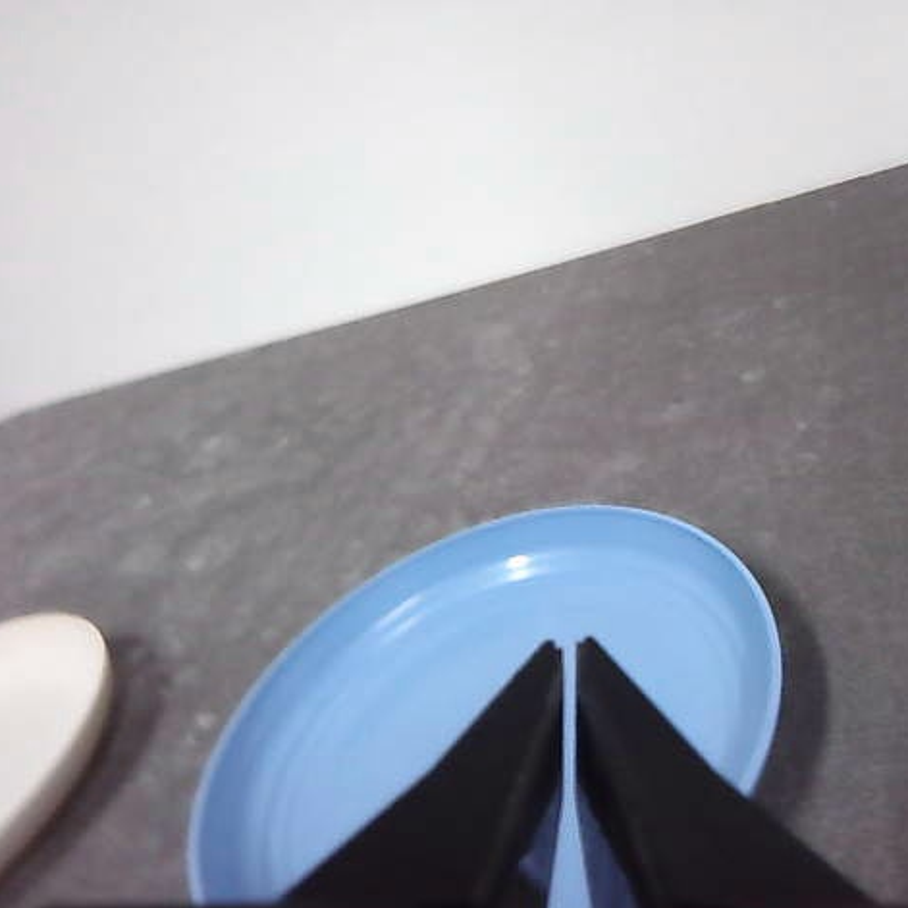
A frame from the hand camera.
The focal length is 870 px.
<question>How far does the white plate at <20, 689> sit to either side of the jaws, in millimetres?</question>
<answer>Left: 268 mm.</answer>
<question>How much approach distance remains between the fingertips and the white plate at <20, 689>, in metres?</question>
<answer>0.255 m.</answer>
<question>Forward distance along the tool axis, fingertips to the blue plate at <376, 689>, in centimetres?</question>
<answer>18.5 cm.</answer>
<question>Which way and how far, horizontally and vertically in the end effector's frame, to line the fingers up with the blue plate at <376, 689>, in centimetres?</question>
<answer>Left: 7.5 cm / down: 13.7 cm.</answer>
